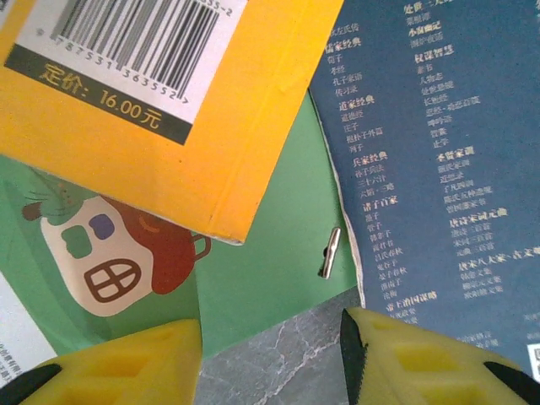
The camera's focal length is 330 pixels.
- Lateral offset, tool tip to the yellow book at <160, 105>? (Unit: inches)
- 0.8 inches to the left.
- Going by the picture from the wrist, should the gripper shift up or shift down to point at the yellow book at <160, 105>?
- The answer is up.
